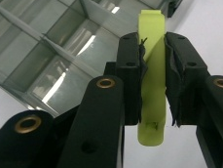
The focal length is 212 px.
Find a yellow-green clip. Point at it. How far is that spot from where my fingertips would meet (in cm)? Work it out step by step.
Where the fingertips would meet: pixel (146, 50), depth ≈ 10.8 cm
Yellow-green clip: pixel (152, 74), depth ≈ 9.4 cm
Forward = object depth - fingertip depth = 9.4 - 10.8 = -1.4 cm
Right of the fingertips ≈ 0.2 cm
Down from the fingertips ≈ 1.1 cm
Total distance = sqrt(forward^2 + right^2 + down^2) = sqrt((-1.4)^2 + 0.2^2 + 1.1^2) = 1.8 cm
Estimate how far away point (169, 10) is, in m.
0.21
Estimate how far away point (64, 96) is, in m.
0.20
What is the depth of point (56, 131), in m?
0.06
